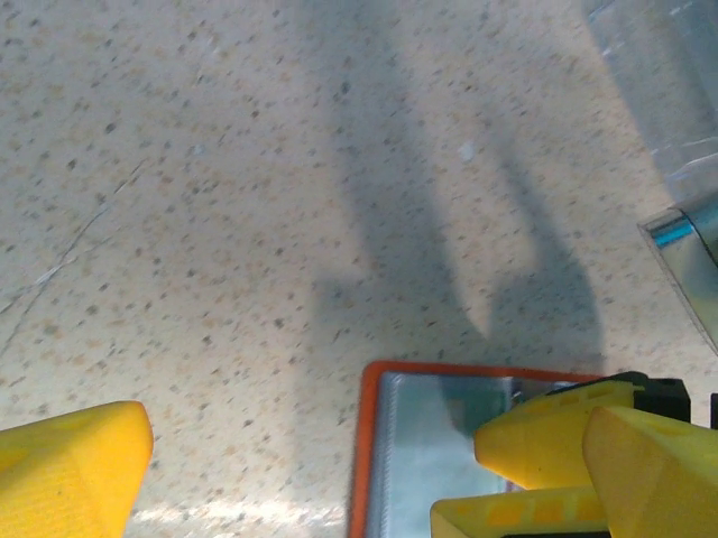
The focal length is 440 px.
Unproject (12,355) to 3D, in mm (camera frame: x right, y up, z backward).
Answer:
(-119, -30, -148)

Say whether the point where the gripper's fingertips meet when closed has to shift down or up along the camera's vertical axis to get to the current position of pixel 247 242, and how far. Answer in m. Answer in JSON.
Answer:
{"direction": "up", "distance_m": 0.044}

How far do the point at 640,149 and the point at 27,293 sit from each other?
0.295 m

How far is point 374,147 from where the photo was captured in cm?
19.3

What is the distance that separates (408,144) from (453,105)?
3.1 cm

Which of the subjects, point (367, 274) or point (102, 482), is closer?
point (102, 482)

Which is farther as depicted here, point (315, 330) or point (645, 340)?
point (645, 340)

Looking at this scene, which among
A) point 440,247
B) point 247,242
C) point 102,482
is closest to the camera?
point 102,482

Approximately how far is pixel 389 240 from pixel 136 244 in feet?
0.332

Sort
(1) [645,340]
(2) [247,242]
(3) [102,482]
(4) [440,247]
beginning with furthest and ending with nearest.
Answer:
1. (1) [645,340]
2. (4) [440,247]
3. (2) [247,242]
4. (3) [102,482]

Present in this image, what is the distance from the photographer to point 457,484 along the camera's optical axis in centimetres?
19.2

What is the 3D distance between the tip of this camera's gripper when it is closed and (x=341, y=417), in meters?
0.092

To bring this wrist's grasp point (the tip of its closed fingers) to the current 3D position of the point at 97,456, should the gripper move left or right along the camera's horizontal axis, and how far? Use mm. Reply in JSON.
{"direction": "left", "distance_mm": 48}

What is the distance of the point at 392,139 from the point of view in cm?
19.6

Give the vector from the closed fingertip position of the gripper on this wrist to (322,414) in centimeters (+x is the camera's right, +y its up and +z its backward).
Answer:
(-1.6, -2.5, -8.5)

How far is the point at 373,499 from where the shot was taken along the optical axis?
0.181m

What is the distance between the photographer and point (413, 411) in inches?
7.42

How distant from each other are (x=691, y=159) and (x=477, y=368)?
0.183 meters

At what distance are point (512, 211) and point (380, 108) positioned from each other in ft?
0.262

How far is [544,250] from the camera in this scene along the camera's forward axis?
0.707ft

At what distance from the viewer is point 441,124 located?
0.203 m

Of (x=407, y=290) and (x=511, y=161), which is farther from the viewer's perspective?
(x=511, y=161)

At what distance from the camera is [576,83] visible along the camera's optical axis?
22.9 centimetres

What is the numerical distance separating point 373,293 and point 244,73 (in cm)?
10.6

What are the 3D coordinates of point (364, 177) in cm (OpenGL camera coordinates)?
(0.2, 3.9, -19.0)

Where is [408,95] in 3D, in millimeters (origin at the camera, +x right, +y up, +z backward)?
(23, 79, -199)

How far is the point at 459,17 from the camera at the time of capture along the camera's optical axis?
21.0 cm
